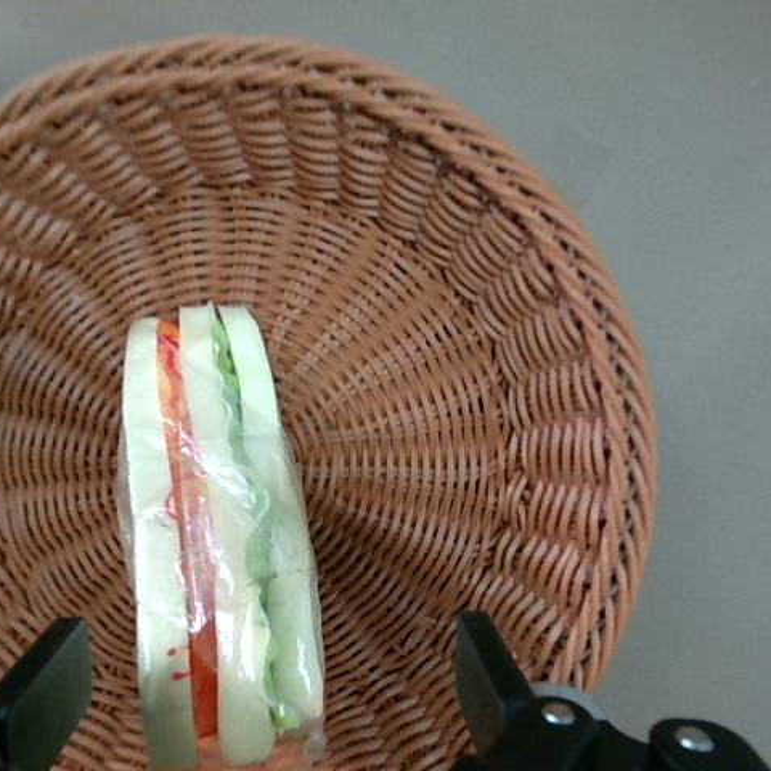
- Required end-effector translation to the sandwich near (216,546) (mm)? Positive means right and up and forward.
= (-15, 9, 10)
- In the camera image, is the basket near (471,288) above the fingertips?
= yes
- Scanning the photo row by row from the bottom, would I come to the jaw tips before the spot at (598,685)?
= no
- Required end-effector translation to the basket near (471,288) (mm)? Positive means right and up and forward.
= (74, 80, 94)
